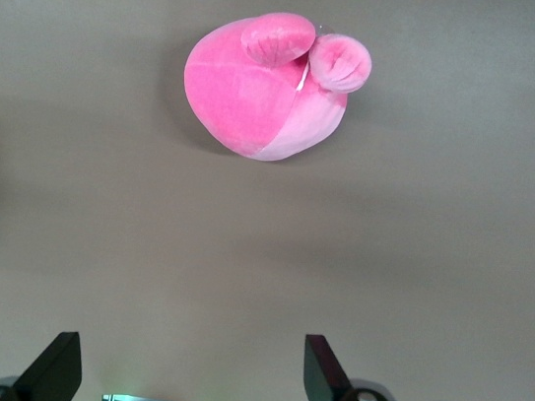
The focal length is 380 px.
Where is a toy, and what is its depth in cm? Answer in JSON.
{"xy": [269, 85], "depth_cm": 35.8}
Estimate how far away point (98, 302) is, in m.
0.609
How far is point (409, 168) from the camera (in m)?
0.543
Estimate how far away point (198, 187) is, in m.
0.549
